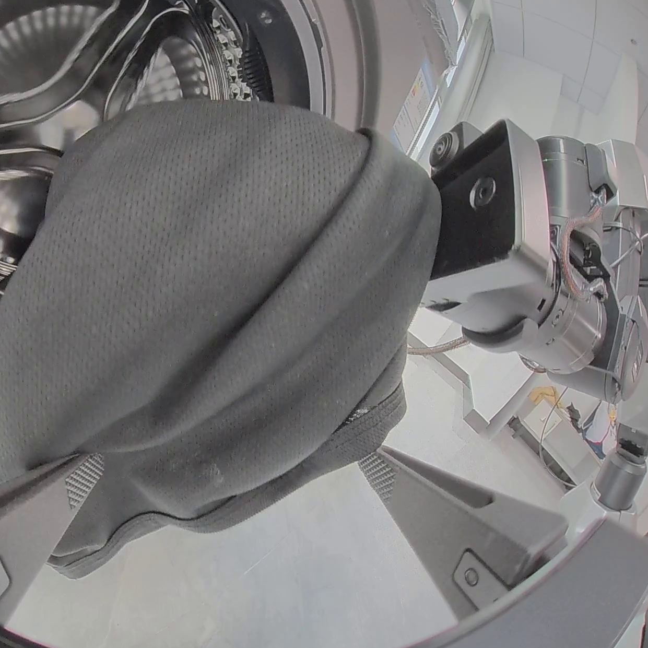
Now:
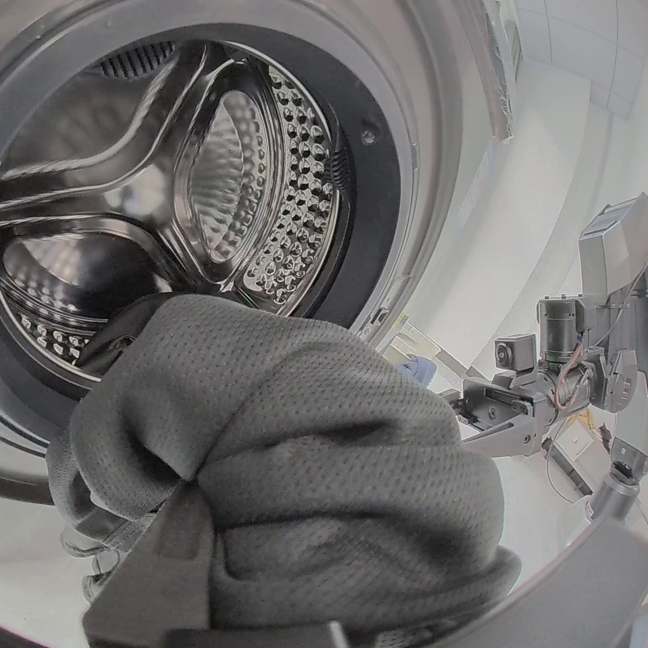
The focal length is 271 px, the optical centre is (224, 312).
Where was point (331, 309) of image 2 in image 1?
hidden
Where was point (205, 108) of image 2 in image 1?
[142, 50]
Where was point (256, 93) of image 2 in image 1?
[197, 40]
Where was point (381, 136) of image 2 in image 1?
[279, 16]
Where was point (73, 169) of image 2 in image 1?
[9, 104]
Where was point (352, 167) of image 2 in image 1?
[265, 64]
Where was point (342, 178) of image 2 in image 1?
[257, 77]
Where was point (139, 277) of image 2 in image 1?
hidden
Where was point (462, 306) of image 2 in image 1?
hidden
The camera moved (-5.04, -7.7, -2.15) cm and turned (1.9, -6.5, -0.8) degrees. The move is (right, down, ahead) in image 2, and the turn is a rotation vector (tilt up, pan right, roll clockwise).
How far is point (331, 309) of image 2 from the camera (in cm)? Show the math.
Match in image 1: hidden, so can't triangulate
Depth ≈ 27.5 cm
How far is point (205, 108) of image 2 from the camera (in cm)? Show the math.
Match in image 1: (142, 50)
Lens distortion: too large to triangulate
Depth ≈ 33.0 cm
